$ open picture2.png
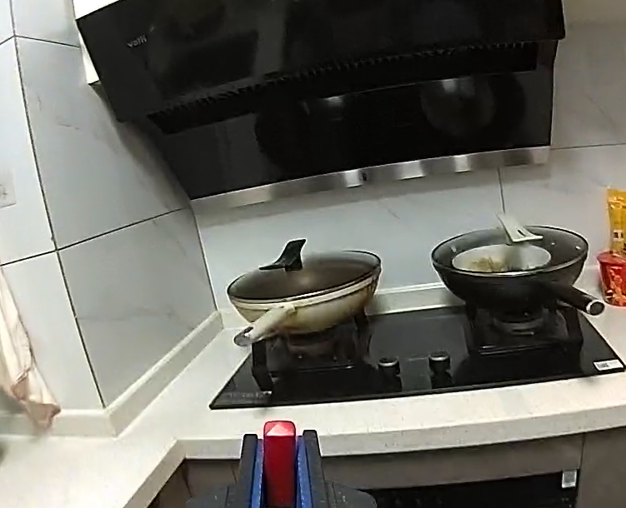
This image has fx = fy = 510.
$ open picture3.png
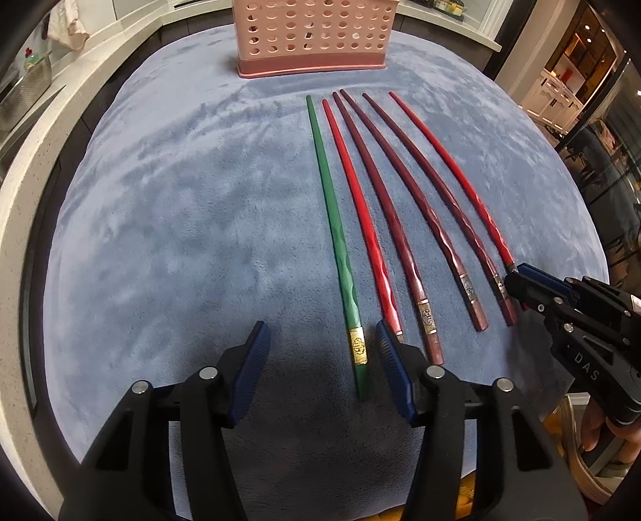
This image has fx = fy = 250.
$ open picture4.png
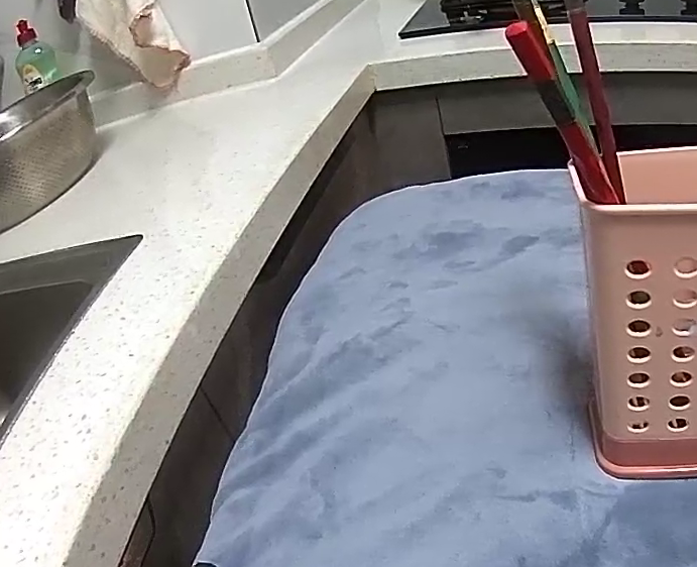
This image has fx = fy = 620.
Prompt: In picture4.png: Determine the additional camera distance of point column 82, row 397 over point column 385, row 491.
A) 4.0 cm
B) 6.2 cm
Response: B

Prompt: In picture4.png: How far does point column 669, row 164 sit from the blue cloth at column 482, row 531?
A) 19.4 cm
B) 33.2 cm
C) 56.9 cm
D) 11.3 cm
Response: A

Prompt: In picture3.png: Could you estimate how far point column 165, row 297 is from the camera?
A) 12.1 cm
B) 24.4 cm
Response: A

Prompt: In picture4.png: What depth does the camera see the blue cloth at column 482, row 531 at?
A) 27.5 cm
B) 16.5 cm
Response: A

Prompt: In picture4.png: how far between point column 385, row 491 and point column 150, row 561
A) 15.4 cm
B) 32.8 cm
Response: A

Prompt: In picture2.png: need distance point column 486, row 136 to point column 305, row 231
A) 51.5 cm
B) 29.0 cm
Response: A

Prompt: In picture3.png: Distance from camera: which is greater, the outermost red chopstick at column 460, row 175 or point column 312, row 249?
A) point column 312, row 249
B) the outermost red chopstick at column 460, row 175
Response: B

